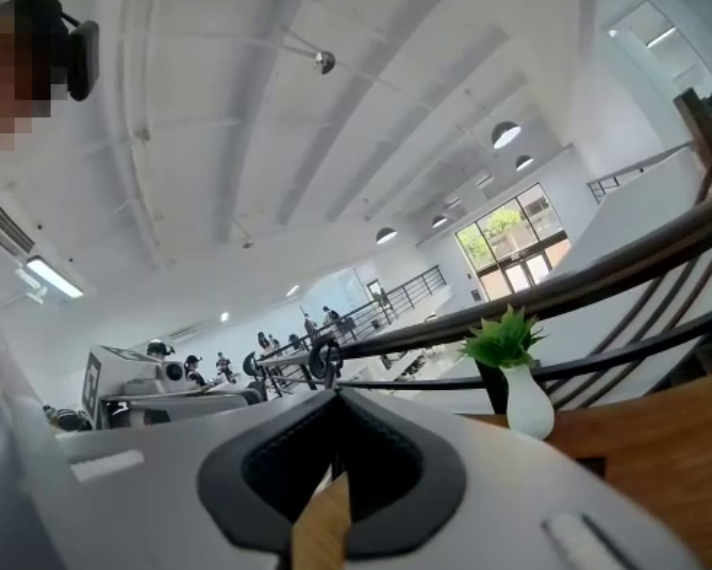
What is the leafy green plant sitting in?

a white vase

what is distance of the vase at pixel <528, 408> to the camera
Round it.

approx. 0.4m

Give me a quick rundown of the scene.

It's a tilted wide-angle view of a bright indoor space with a high white ceiling, dark railings and a large window. The gripper's dark jaws are in the foreground, with a wooden surface and some decor to the right. Several people are in the background on the left, and part of a pixelated face shows in the top-left corner.

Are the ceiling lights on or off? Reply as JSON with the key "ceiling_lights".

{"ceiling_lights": "on"}

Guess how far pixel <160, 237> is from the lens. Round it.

approx. 2.9m

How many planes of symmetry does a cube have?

nine

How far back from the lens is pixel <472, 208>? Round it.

approx. 5.8m

